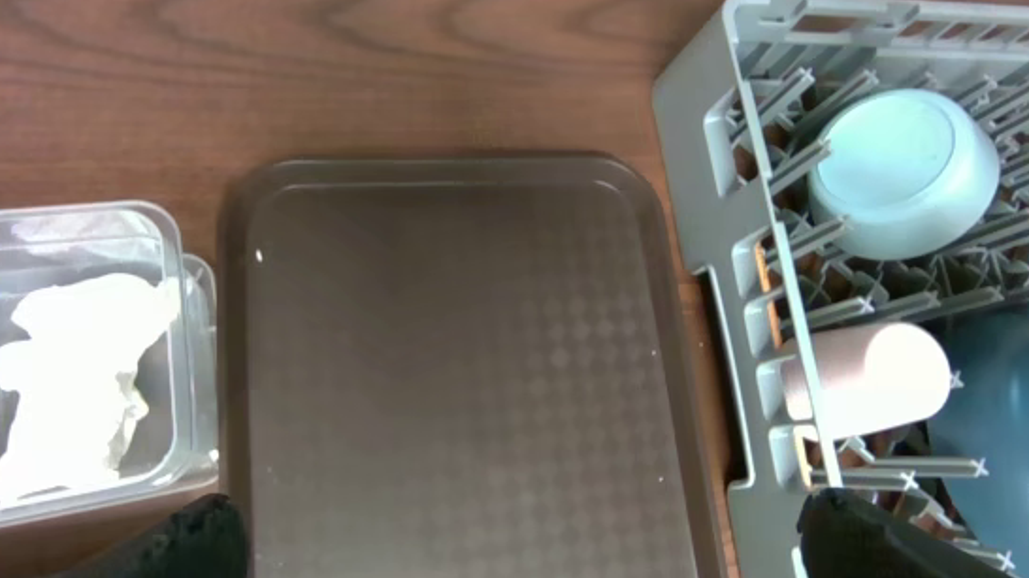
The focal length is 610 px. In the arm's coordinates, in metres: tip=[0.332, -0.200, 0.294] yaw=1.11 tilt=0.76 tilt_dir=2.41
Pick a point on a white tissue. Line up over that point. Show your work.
White tissue: pixel (93, 322)
Spot straight below the gripper: (396, 486)
Error right in the picture ≈ -0.168 m
Error up in the picture ≈ 0.083 m
Picture right, in the arm's axes = (cos(yaw), sin(yaw)) = (cos(1.11), sin(1.11)) = (0.445, 0.896)
Picture up, in the arm's axes = (-sin(yaw), cos(yaw)) = (-0.896, 0.445)
Move = error right × picture right + error up × picture up = -0.168 × (0.445, 0.896) + 0.083 × (-0.896, 0.445) = (-0.149, -0.114) m
New position = tip + move = (0.332, -0.200) + (-0.149, -0.114) = (0.183, -0.314) m
Length of the move = √((-0.149)² + (-0.114)²) = 0.188 m
Lined up before moving (within 0.02 m)? 0.188 ≥ 0.02, so no
